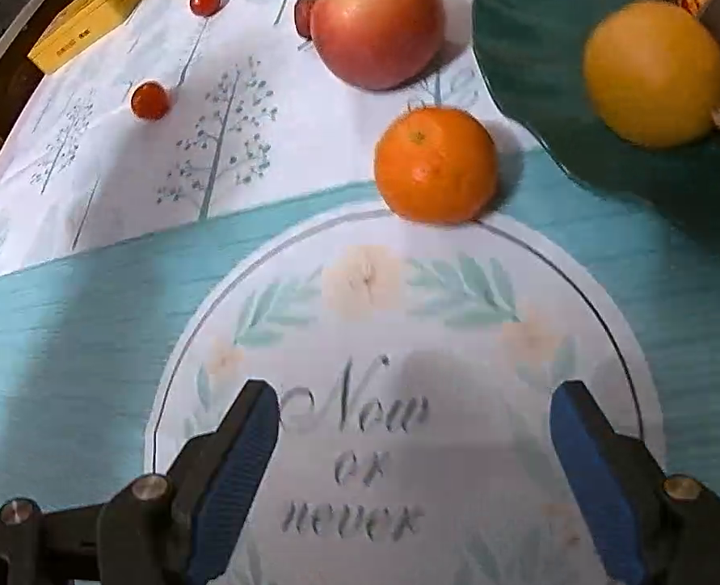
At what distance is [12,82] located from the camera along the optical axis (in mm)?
1122

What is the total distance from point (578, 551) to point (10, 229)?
1.602 ft

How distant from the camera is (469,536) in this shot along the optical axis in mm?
139

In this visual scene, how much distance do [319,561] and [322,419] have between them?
5.2cm

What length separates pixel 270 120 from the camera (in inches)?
10.28

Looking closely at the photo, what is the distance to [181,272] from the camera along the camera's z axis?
0.24 meters

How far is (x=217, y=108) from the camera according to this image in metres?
0.29

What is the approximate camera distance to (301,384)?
0.608 feet

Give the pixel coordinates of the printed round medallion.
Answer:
[405,454]

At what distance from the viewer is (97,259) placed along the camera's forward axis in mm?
282

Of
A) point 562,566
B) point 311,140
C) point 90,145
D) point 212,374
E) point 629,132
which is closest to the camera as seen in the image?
point 562,566

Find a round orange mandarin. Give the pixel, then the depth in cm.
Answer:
(437, 163), 15.8 cm

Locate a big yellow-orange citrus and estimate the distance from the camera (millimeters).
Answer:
[655, 73], 124 millimeters

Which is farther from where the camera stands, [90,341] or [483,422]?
[90,341]

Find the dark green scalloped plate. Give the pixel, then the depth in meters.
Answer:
(655,194), 0.132 meters

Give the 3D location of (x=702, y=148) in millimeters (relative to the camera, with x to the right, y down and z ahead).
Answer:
(125, -52, 144)

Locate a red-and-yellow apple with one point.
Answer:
(385,20)

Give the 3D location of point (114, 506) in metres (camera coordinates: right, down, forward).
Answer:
(-0.044, 0.037, 0.073)

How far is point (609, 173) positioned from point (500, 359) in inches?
2.83

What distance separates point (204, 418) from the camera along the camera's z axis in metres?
0.20

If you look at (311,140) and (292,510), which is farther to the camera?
(311,140)

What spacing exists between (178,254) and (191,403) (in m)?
0.08
